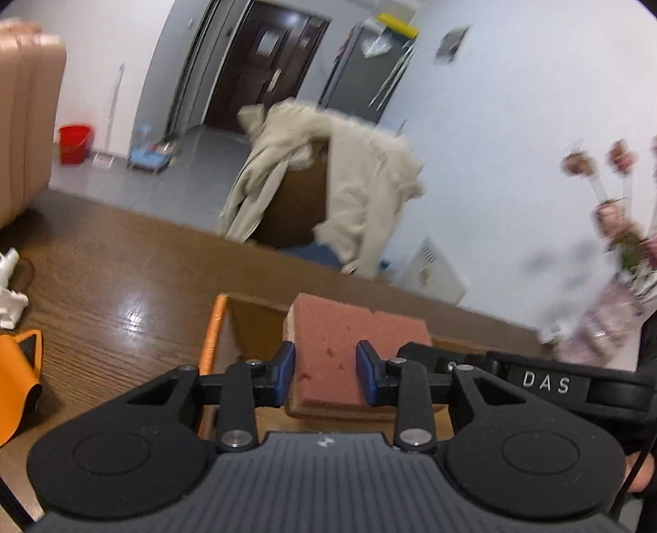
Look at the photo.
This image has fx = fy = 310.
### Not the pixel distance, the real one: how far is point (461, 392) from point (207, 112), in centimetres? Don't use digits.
Four hundred sixty-four centimetres.

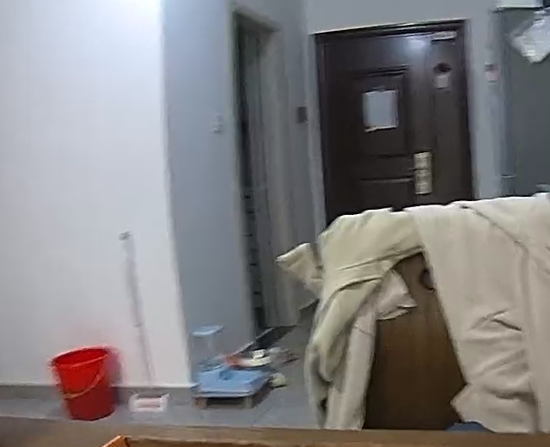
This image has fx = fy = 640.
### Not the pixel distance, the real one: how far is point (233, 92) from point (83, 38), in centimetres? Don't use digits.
Ninety-seven centimetres.

